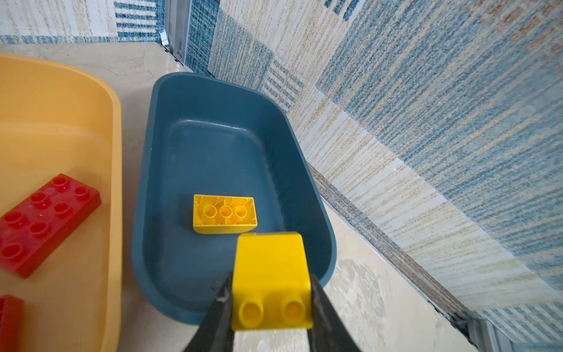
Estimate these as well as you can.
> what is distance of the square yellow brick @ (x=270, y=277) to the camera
Approx. 0.08 metres
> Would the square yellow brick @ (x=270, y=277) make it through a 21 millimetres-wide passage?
Nope
